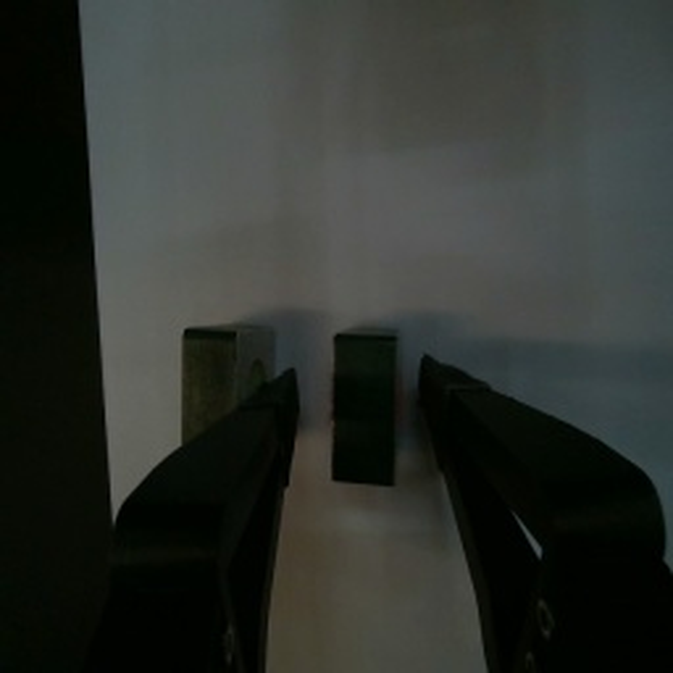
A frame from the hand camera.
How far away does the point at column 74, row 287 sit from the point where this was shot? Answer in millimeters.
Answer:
Roughly 191 mm
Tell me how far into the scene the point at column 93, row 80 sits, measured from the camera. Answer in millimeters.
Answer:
Roughly 185 mm
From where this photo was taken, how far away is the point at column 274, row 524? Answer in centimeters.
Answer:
Roughly 11.4 cm
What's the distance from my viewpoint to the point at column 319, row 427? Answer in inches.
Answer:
Roughly 6.7 in
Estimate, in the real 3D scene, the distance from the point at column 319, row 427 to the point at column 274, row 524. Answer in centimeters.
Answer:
Roughly 5.9 cm
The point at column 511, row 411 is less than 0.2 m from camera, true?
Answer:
Yep
